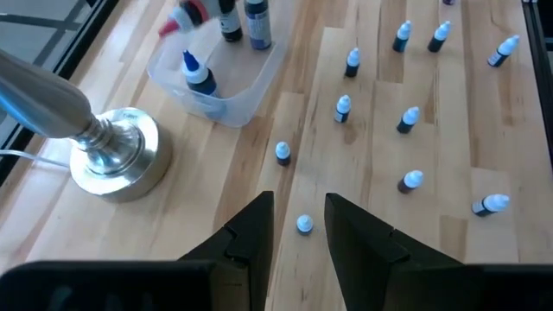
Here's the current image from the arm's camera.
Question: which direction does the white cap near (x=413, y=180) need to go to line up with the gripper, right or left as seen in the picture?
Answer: left

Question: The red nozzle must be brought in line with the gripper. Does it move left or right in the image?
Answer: right

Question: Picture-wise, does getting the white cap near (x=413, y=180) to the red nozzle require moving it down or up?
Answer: up

